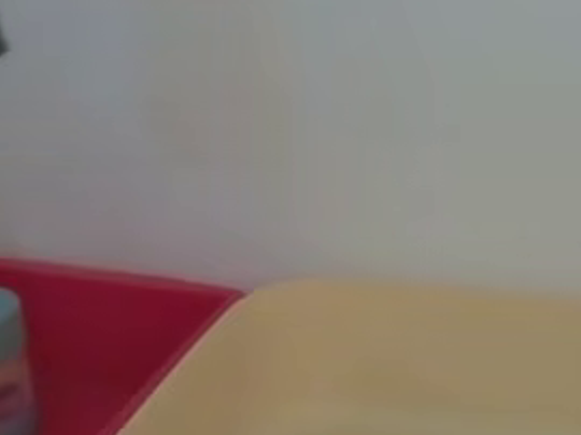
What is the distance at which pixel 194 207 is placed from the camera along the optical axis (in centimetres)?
45.6

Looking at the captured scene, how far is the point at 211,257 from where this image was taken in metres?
0.462

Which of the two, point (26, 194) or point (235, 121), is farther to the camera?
point (26, 194)

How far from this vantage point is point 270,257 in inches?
17.80

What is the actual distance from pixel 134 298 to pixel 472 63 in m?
0.205

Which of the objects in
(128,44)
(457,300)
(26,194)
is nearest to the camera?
(457,300)

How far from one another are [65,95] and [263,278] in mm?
141

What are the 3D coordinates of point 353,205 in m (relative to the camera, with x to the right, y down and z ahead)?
(0.032, -0.005, 0.430)

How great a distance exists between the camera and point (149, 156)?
17.92 inches

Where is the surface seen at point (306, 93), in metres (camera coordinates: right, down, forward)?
(0.008, -0.059, 0.421)

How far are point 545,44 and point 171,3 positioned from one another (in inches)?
7.01

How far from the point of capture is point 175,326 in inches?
17.42

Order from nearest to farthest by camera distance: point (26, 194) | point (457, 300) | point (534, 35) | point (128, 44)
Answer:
1. point (534, 35)
2. point (457, 300)
3. point (128, 44)
4. point (26, 194)

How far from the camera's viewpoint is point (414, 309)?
41.8 centimetres

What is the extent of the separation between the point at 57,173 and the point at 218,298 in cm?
12.0

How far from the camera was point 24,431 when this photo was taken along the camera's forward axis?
15.59 inches

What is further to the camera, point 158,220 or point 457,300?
point 158,220

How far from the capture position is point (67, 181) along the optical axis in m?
0.474

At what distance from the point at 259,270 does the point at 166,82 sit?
10.7 centimetres

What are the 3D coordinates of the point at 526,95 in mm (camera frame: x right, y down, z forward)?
(108, -55, 392)

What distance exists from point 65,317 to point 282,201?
13.5 cm

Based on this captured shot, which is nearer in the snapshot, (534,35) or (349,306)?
(534,35)

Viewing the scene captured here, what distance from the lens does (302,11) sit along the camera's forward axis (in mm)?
411
